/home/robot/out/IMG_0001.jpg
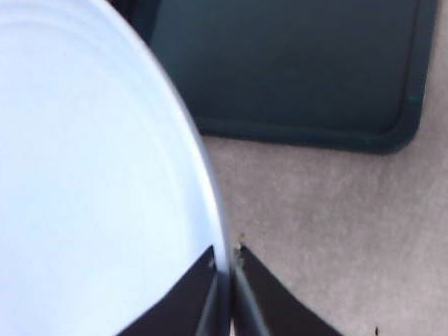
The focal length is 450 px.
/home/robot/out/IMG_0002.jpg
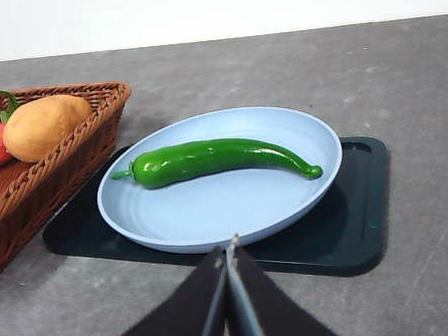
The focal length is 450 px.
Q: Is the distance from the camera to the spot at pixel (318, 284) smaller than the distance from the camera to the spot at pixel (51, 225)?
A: Yep
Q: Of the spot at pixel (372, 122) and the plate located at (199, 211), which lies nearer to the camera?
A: The plate located at (199, 211)
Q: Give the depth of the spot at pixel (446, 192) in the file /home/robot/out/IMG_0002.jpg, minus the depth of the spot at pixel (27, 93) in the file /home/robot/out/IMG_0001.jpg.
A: 6.5 in
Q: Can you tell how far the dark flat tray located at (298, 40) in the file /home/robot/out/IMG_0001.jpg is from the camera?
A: 13.7 in
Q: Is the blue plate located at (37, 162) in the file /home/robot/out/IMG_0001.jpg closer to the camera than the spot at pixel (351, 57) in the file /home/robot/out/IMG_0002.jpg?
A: Yep
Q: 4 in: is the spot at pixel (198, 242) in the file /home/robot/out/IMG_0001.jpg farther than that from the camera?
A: Yep
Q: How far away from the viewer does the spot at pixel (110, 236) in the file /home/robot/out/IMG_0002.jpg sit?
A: 14.2 in
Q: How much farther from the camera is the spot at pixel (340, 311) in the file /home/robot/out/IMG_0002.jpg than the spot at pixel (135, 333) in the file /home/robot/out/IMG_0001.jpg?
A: 7.0 in
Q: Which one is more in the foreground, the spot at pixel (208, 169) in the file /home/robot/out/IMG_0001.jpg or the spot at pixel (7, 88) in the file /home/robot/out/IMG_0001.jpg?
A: The spot at pixel (208, 169) in the file /home/robot/out/IMG_0001.jpg
